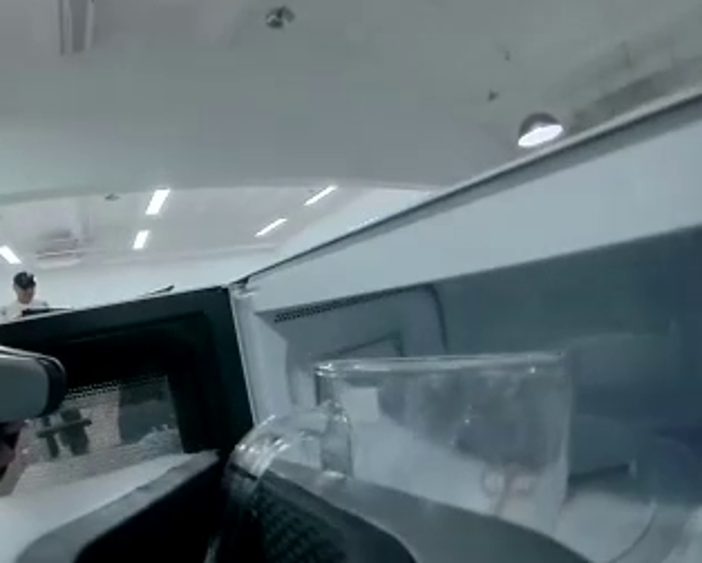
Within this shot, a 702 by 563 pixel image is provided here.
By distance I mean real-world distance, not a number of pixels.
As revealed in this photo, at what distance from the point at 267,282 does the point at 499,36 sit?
15.134 ft

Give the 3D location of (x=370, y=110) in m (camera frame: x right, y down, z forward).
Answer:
(0.289, -1.904, 3.688)

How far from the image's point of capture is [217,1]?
2.116 meters

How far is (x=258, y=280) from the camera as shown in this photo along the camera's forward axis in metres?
0.245

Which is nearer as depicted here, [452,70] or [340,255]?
[340,255]

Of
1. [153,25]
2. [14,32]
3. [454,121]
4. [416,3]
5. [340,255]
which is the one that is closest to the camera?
[340,255]

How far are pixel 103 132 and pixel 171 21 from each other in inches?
44.84

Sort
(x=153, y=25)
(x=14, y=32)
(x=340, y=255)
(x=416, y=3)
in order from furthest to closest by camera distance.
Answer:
(x=416, y=3) > (x=153, y=25) > (x=14, y=32) > (x=340, y=255)

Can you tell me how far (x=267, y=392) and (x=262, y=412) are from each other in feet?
0.060

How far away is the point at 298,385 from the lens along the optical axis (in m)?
0.283

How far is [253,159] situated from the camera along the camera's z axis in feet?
9.140

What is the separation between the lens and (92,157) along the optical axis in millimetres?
1891

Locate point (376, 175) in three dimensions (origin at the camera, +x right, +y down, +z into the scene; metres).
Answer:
(0.314, -1.167, 3.780)

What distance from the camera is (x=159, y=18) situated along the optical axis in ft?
6.645

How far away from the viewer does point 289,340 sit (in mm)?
275

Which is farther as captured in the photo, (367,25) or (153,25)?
(367,25)

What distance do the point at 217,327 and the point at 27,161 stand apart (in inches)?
103.38

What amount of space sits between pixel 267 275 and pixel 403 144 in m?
4.225

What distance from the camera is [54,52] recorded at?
1.644 meters

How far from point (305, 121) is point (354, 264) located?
3.369 m

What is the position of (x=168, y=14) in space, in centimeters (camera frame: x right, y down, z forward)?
(-129.1, -220.4, 202.4)

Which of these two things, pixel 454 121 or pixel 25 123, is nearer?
pixel 25 123

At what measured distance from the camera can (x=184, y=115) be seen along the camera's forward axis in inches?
93.17
